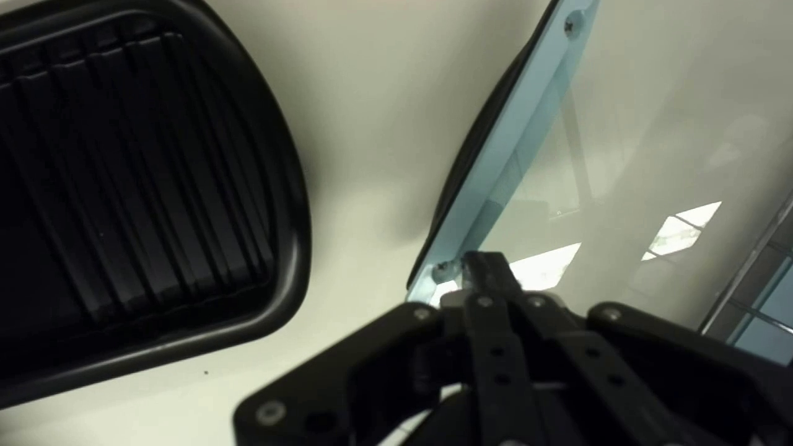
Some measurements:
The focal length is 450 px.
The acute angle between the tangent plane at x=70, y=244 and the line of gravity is 90°.
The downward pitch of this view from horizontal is 76°.
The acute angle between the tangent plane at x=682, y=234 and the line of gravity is 90°.
